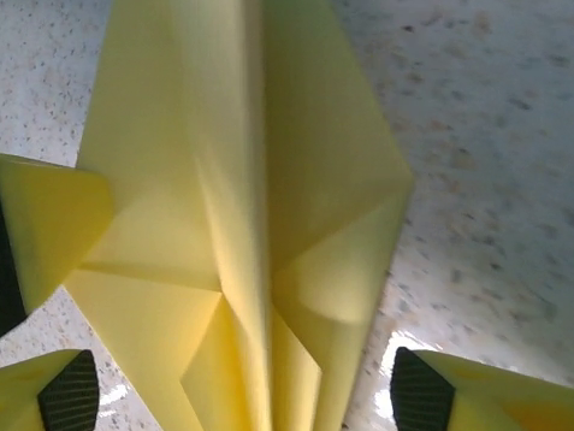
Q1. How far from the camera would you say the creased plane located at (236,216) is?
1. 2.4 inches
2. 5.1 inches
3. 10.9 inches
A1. 2.

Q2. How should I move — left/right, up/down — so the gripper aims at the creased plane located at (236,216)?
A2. Left: 0.1 inches; up: 0.4 inches.

